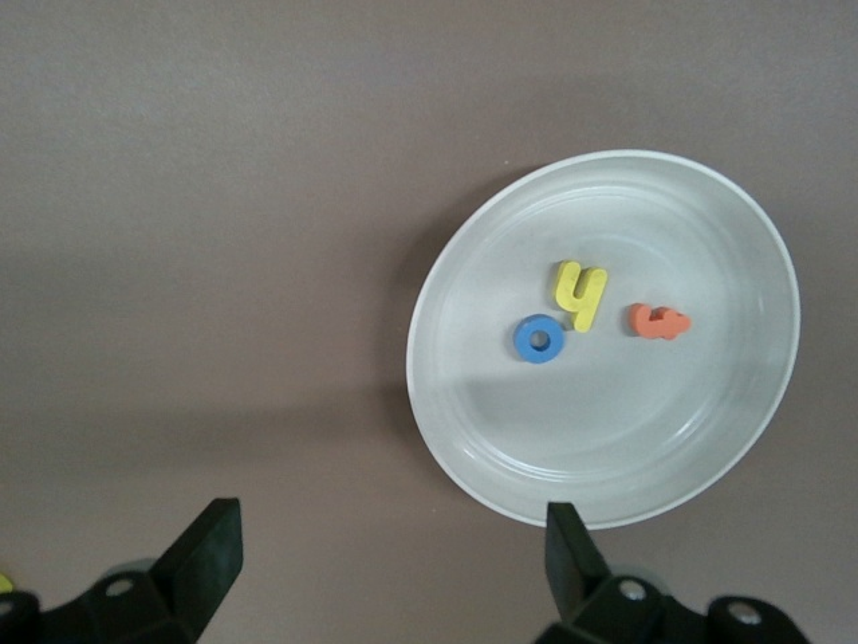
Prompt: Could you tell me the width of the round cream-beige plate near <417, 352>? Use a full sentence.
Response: The round cream-beige plate near <417, 352> measures 19.7cm across.

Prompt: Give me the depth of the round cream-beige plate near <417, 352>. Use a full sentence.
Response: Looking through the camera, the round cream-beige plate near <417, 352> is about 25.2cm away.

